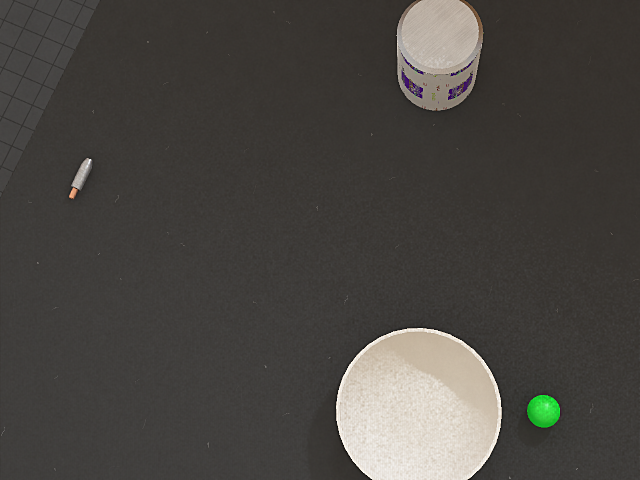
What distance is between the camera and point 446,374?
979 millimetres

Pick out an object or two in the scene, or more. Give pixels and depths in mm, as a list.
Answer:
- can (438,52): 929 mm
- bowl (418,408): 979 mm

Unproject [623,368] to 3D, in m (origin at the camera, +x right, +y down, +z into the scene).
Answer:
(0.272, 0.115, 0.975)

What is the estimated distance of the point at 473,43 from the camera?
36.53 inches

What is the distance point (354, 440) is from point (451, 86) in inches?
12.76

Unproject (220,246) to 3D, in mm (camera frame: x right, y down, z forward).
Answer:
(-94, 6, 1025)

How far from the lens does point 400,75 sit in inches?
39.39

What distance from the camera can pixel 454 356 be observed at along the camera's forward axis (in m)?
0.967

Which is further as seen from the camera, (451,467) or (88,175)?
(88,175)

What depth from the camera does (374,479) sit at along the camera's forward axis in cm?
93.4

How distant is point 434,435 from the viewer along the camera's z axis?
3.193ft

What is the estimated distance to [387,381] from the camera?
98.5 cm

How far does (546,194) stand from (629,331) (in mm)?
145

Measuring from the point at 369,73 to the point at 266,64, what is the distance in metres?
0.101

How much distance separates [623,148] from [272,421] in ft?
1.351

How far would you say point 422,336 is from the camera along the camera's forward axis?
3.155ft

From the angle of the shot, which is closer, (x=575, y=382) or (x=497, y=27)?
(x=575, y=382)

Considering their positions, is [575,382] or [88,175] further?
[88,175]
